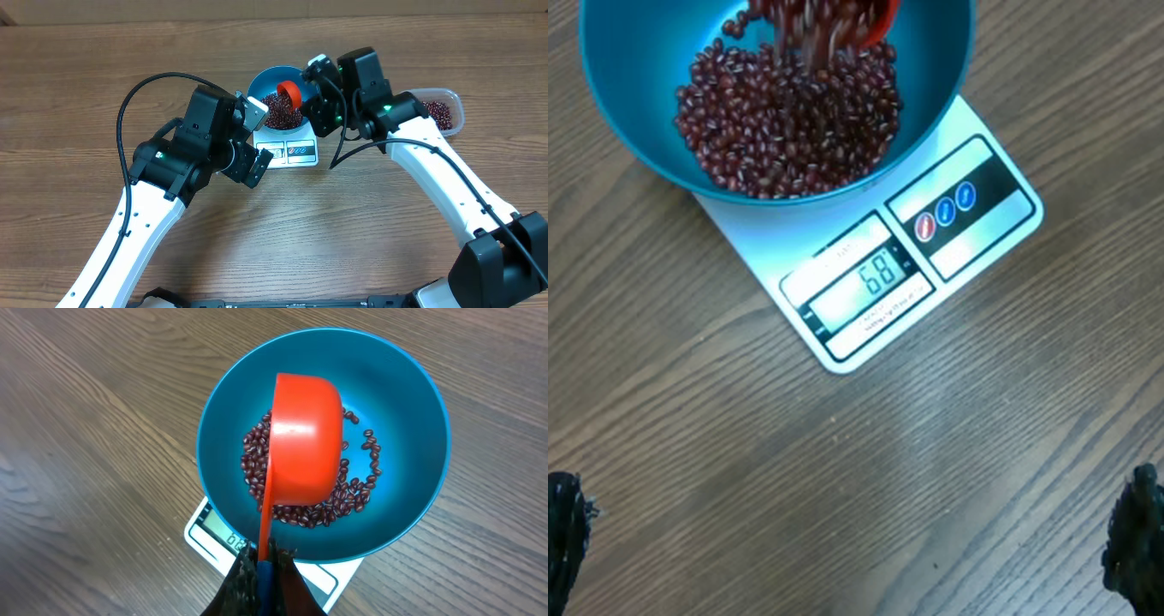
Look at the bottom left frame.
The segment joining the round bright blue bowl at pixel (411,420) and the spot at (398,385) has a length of 0.027 m.
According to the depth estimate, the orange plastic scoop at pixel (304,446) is 0.112 m from the camera.
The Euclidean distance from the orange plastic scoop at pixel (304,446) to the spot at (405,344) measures 0.261 m.
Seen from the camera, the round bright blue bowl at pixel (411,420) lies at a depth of 0.203 m.
